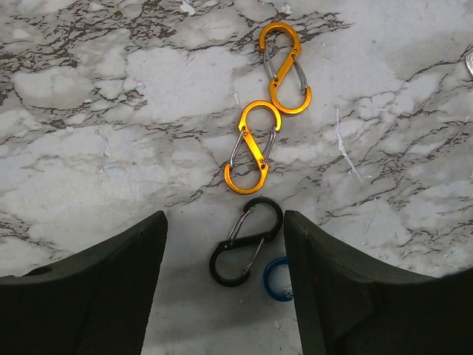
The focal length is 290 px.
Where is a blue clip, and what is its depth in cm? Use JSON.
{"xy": [283, 296], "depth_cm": 15.2}
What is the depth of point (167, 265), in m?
0.15
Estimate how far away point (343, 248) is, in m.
0.09
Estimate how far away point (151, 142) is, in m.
0.15
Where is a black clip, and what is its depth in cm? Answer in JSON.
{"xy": [259, 239], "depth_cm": 15.4}
